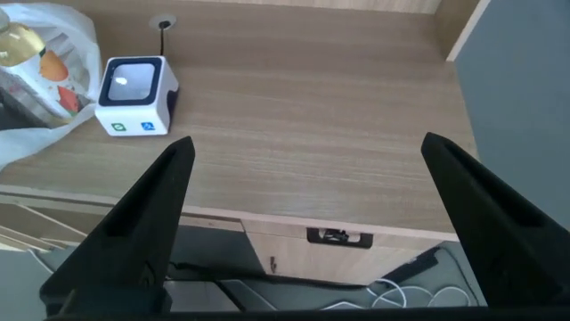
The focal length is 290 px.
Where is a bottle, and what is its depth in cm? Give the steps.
Location: (32, 65)
Endpoints: (15, 82), (51, 50)
Apparent span = √((51 - 15)² + (82 - 50)²) = 48 px
Physical span ≈ 6.4 cm
Depth = focal length · physical span / apparent span = 290 · 6.4 / 48 = 38.7 cm
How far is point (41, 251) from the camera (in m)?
1.07
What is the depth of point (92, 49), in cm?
48.2
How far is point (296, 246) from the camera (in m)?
0.60
